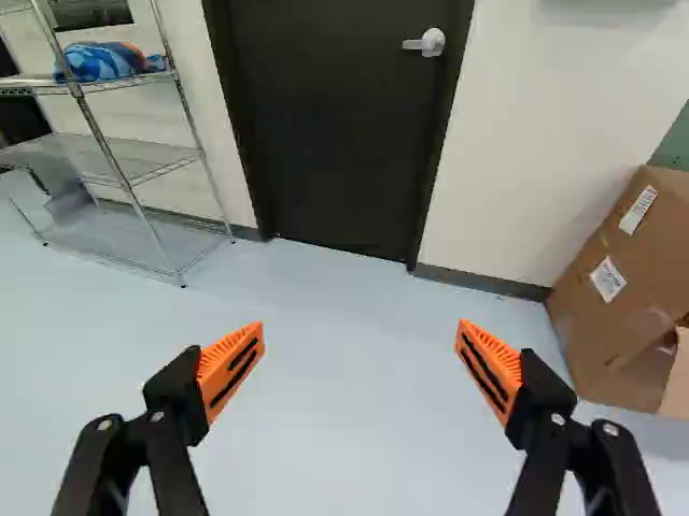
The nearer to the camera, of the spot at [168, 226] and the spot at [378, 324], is the spot at [378, 324].
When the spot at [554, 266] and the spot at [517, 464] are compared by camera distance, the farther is the spot at [554, 266].
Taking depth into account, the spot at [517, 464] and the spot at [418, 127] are 126.3 centimeters apart.
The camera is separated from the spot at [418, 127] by 105.4 centimeters.
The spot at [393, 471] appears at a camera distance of 78.2 centimeters.
